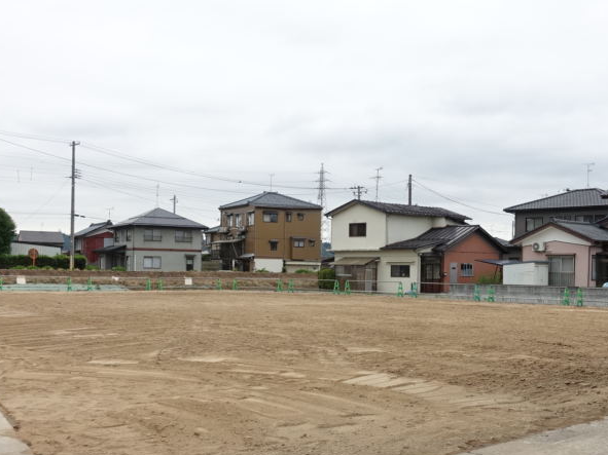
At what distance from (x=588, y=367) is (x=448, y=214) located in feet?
110

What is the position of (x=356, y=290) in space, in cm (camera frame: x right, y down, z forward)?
(323, 387, 3959)

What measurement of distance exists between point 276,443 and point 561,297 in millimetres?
24109

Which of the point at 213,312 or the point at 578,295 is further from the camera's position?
the point at 578,295

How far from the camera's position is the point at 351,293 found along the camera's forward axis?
37143 mm

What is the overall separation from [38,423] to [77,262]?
51.3 m

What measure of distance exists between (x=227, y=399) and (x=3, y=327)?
10569mm

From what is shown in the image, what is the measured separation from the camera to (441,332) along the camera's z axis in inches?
591

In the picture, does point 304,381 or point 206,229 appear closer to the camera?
point 304,381

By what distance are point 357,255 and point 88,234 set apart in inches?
1631

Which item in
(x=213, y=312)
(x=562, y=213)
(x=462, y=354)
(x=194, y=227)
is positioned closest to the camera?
(x=462, y=354)

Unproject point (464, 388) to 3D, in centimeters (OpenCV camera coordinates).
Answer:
(207, 208, 819)

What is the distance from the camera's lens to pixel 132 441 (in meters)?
5.82

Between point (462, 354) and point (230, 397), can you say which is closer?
point (230, 397)

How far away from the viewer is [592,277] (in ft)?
103

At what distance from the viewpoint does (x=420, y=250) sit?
127 ft

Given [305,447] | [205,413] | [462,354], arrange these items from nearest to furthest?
[305,447], [205,413], [462,354]

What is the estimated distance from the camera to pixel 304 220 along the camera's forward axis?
189 ft

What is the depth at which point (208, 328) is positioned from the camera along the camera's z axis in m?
15.8

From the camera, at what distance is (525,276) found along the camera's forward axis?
107 ft

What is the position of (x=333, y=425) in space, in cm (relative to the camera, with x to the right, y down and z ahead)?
(30, 197, 635)

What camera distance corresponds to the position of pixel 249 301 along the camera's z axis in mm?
27090

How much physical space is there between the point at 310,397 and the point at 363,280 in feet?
106
